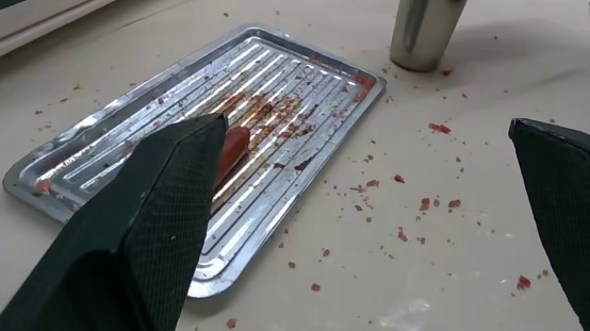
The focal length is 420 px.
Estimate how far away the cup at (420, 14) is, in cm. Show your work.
Actual span ~ 5.2 cm
Edges: (398, 10), (457, 21)
Apparent span = sqrt((457 - 398)**2 + (21 - 10)**2) = 60 px
Distance from the camera = focal length * actual span / apparent span = 420 * 5.2 / 60 = 36.4 cm
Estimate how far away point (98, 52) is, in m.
0.340
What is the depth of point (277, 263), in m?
0.211
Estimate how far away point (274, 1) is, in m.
0.476
